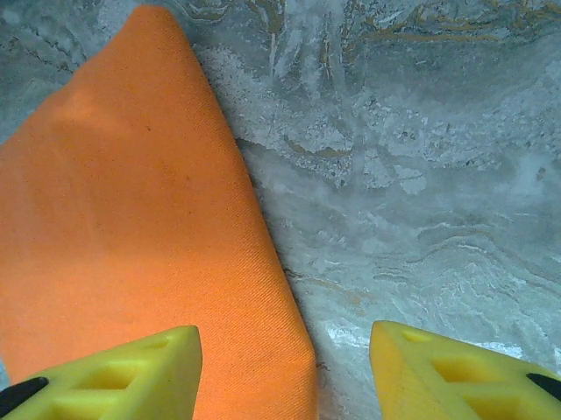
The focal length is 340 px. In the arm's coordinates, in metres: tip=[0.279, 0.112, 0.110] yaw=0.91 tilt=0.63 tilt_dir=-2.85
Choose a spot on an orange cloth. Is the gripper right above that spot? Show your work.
Orange cloth: at (135, 236)
Where the gripper would land: (379, 263)
Offset right in the image ≈ -0.157 m
Offset up in the image ≈ 0.007 m
Image right, in the arm's axes = (cos(yaw), sin(yaw)) = (cos(0.91), sin(0.91)) = (0.614, 0.790)
Image up, in the arm's axes = (-sin(yaw), cos(yaw)) = (-0.790, 0.614)
Move = offset right * image right + offset up * image up = -0.157 * (0.614, 0.790) + 0.007 * (-0.790, 0.614) = (-0.102, -0.120) m
New position = tip + move = (0.279, 0.112) + (-0.102, -0.120) = (0.177, -0.008) m
Distance to move = sqrt((-0.102)^2 + (-0.120)^2) = 0.157 m
Lined up (within 0.02 m)? 0.157 >= 0.02, so no
